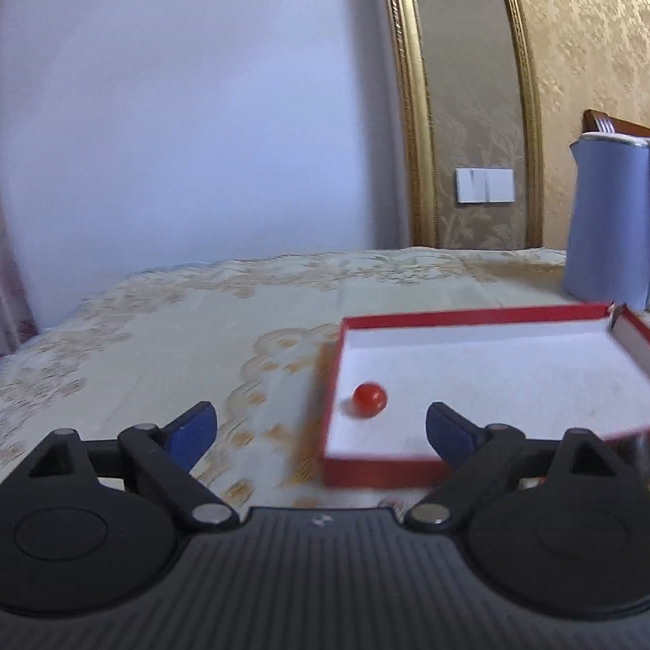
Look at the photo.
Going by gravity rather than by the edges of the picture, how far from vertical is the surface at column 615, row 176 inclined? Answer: 6°
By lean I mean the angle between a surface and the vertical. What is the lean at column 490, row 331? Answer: 18°
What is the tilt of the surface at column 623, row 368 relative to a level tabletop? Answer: 2°
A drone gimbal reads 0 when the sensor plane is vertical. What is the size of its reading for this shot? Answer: 26°
